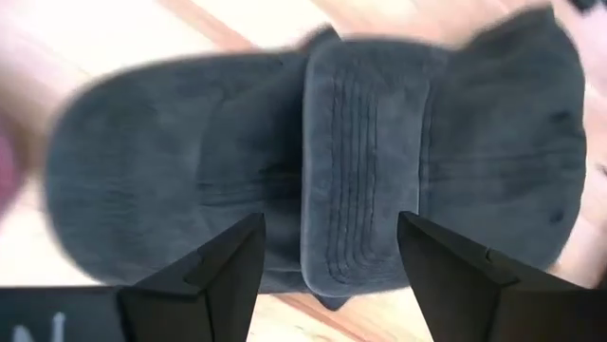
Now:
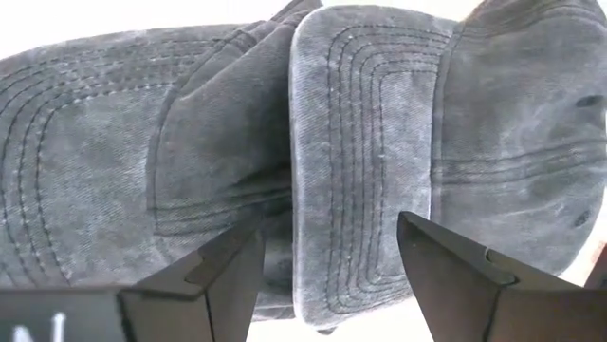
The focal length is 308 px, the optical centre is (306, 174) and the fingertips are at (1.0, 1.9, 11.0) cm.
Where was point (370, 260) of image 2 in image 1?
[363, 236]
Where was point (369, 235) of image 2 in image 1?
[362, 214]
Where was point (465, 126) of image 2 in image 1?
[448, 134]
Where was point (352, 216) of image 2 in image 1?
[348, 197]
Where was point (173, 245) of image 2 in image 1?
[213, 213]
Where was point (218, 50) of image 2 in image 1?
[254, 71]
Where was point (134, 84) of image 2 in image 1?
[193, 94]
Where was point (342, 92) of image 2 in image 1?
[344, 103]
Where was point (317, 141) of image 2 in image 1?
[322, 138]
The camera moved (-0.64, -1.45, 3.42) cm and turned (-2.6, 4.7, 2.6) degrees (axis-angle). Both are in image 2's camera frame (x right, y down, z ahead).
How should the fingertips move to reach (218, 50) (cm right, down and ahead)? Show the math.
Same point in image 1: (254, 71)
Lens distortion: small
Corrected for the turn = (254, 71) rotated by (2.6, -4.7, -2.6) degrees = (221, 56)
Parallax in y = 56 - 50 = 6 px, too small to triangulate
Depth by eye ≈ 12.8 cm
Right of the camera = (x - centre x) · depth / focal length = (218 - 306) · 12.8 / 308 = -3.7 cm
Down from the camera = (y - centre y) · depth / focal length = (50 - 174) · 12.8 / 308 = -5.2 cm
From the fingertips = (right, down, depth) - fingertips = (-3.7, -5.2, 12.8) - (1.0, 1.9, 11.0) = (-4.7, -7.1, 1.8) cm
Is that point where the fingertips would close? no
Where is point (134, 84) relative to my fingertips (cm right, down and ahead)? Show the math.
Same point in image 1: (193, 94)
Lens distortion: small
Corrected for the turn = (193, 94) rotated by (2.6, -4.7, -2.6) degrees = (158, 82)
Parallax in x = 158 - 134 = 24 px
Pixels from centre = 158 - 306 = -148 px
Depth = (focal length · move right - pixels from centre · move ahead) / parallax = (308 · (-0.64) - (-148) · 3.42) / 24 = (-197.12 - (-506.16)) / 24 = 309.04 / 24 = 12.9 cm
Right of the camera = (x - centre x) · depth / focal length = (134 - 306) · 12.9 / 308 = -7.2 cm
Down from the camera = (y - centre y) · depth / focal length = (84 - 174) · 12.9 / 308 = -3.8 cm
From the fingertips = (right, down, depth) - fingertips = (-7.2, -3.8, 12.9) - (1.0, 1.9, 11.0) = (-8.2, -5.7, 1.9) cm
Is that point where the fingertips would close? no
